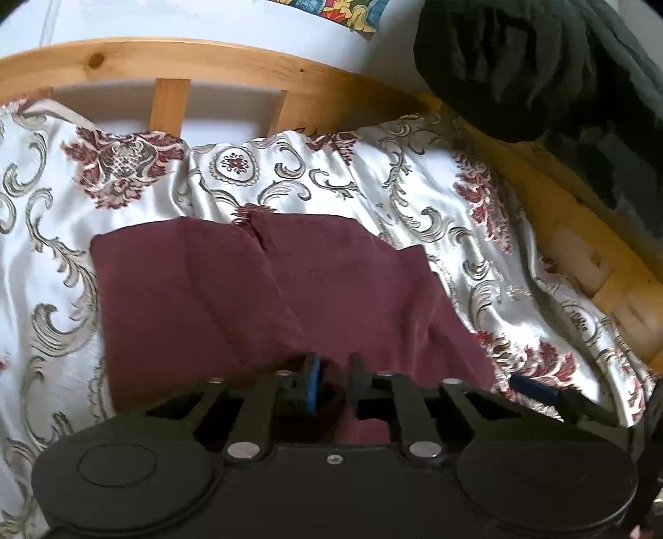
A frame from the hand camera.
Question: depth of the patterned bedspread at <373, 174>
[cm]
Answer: 40.6 centimeters

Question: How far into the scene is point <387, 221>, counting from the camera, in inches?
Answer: 14.4 inches

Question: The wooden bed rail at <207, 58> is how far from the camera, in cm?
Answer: 28.6 centimeters

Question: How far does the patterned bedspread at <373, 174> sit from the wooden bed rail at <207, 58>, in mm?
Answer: 277 millimeters

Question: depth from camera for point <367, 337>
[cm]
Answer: 25.8 centimeters

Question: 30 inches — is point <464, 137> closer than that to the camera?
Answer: yes

